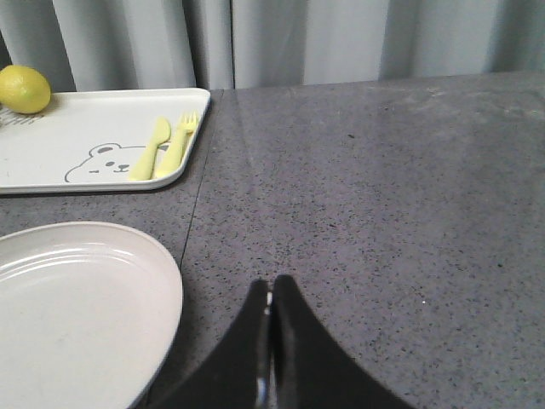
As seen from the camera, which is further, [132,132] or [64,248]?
[132,132]

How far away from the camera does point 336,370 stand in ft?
0.23

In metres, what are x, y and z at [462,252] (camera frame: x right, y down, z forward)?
(0.148, 0.045, 0.324)

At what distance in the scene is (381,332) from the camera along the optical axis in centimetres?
26.6

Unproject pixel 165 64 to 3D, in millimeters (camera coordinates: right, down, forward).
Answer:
(-160, -200, 646)

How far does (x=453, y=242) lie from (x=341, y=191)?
0.365ft

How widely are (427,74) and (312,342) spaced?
0.70 m

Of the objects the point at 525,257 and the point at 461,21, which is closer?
the point at 525,257

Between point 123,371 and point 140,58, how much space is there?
52.7cm

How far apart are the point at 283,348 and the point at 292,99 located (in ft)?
1.83

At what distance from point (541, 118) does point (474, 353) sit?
386 mm

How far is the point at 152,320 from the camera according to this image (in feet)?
0.92

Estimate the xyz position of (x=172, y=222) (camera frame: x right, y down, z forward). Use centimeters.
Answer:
(-8.7, 2.5, 37.4)

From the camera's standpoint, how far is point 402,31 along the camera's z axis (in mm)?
649

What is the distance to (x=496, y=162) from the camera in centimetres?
43.4

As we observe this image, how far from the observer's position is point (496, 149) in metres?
0.46

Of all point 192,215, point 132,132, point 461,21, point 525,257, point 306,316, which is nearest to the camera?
point 306,316

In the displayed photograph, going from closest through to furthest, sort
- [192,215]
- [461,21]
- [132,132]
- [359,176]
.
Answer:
[192,215]
[359,176]
[132,132]
[461,21]

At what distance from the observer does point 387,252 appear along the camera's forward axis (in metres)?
0.33

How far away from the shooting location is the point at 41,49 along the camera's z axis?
0.67 m

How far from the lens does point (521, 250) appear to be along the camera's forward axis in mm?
323

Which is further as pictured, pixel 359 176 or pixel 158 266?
pixel 359 176

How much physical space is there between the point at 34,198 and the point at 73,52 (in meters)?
0.31
